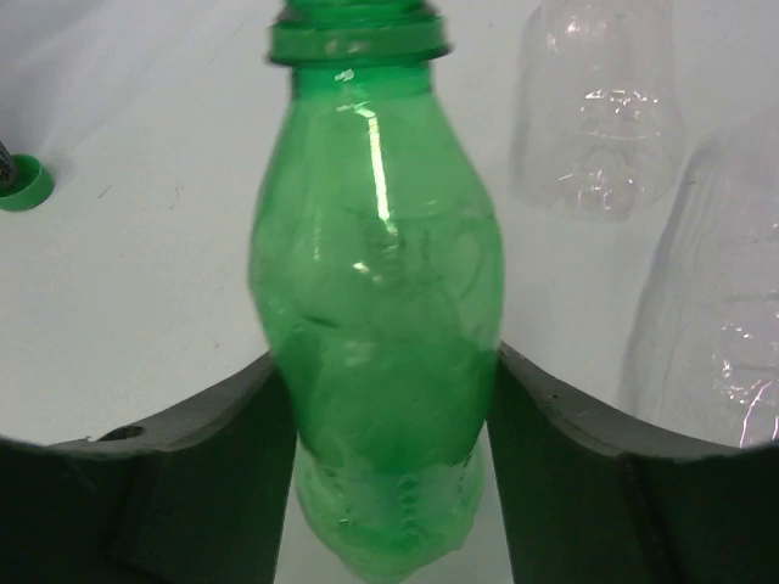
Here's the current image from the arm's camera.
Advising a photographer using on-camera flash on two matching objects: which risks being overexposed, the green cap at [31, 189] or the green bottle at [377, 267]? Answer: the green bottle
Suppose the green cap at [31, 189] leans over sideways onto the green bottle at [377, 267]. Which side of the green cap at [31, 189] should be propped, right or left, camera's view? Answer: right
Which way, rightward or leftward in the camera's view, must the green bottle at [377, 267] be slid to knock into the green cap at [31, 189]? Answer: leftward
Moving straight at a fixed speed, which of the green bottle at [377, 267] or the green cap at [31, 189] would take the camera more seconds to touch? Answer: the green cap
